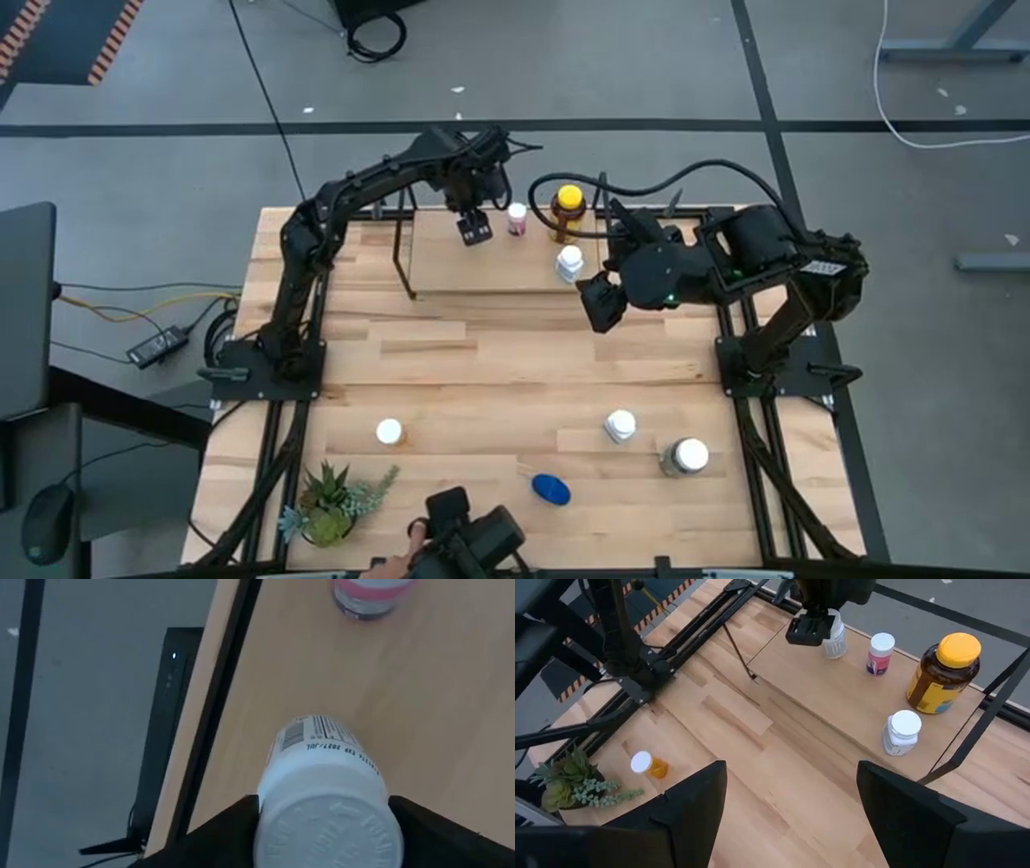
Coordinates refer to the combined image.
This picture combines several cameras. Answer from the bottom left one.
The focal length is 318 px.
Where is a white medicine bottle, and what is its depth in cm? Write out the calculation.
Pixel: (326, 842)
Edge pixels: (259, 811), (396, 821)
Apparent span = √((396 − 259)² + (821 − 811)²) = 137 px
Physical span ≈ 3.8 cm
Distance from the camera = focal length × physical span ÷ apparent span = 318 × 3.8 ÷ 137 = 8.8 cm
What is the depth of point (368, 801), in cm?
8.3
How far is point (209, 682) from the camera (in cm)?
19.2
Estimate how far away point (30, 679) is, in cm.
114.7
